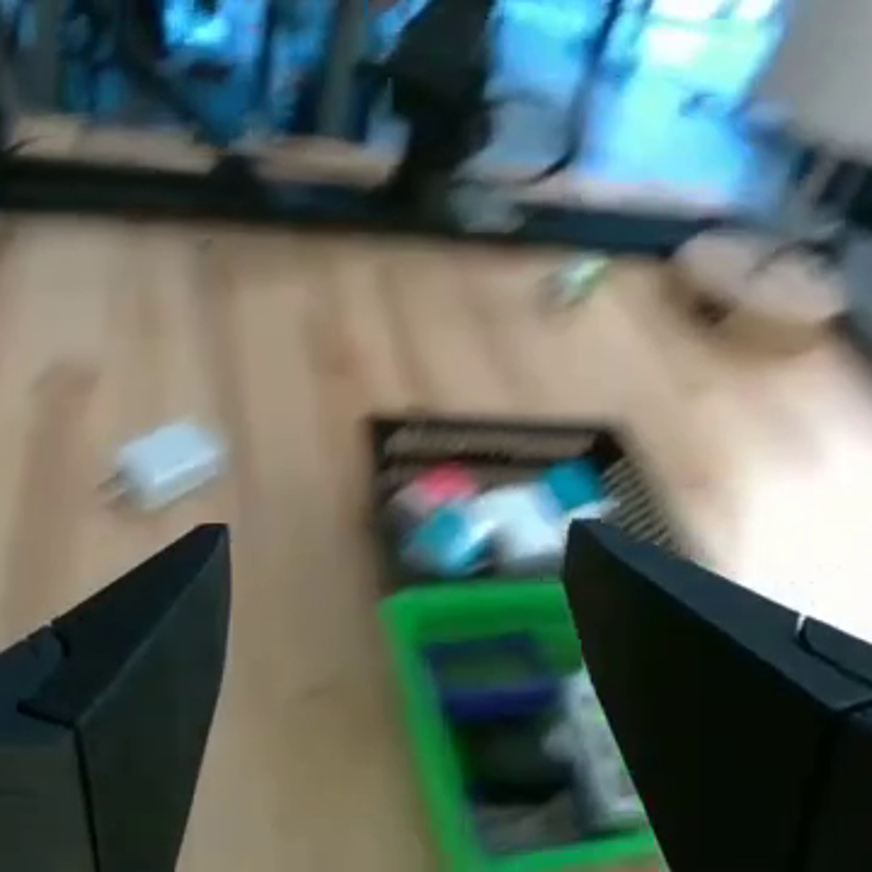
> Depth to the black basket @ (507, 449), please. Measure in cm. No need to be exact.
44 cm
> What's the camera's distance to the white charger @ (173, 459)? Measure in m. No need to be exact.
0.42 m
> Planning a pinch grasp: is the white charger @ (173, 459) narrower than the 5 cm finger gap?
yes
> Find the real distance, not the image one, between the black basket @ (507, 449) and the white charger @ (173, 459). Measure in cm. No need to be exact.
18 cm
